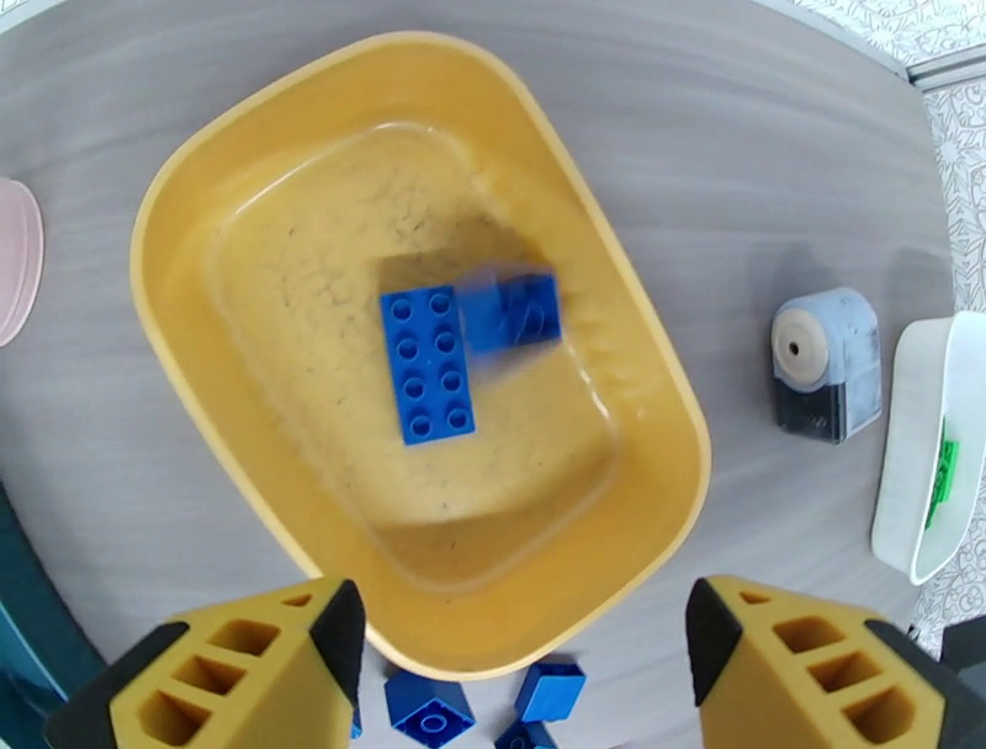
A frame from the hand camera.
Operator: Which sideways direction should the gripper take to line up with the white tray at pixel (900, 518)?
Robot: right
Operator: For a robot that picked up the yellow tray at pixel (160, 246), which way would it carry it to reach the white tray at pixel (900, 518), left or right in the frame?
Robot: right
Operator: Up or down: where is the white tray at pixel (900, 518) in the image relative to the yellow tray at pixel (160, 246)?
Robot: down
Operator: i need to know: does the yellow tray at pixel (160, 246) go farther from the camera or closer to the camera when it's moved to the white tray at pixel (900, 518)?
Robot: farther
